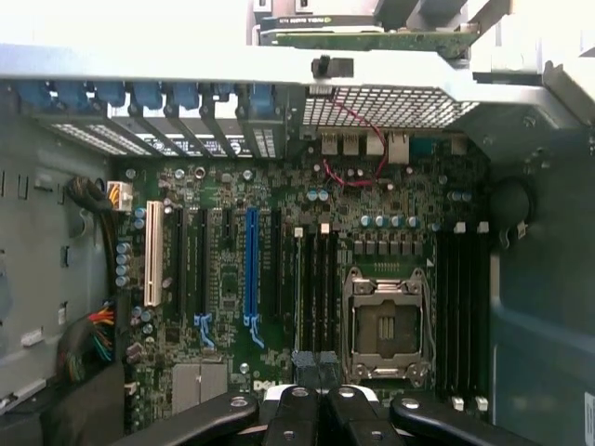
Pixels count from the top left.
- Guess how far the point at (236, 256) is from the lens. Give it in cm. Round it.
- 32 centimetres.
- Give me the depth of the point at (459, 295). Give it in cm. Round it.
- 32 centimetres.
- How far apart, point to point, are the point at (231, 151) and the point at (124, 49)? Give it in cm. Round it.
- 13 centimetres.
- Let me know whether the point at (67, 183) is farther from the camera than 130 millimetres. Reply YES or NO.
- YES.
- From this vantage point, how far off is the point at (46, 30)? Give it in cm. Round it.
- 32 centimetres.
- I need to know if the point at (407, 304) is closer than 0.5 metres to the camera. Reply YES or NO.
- YES.
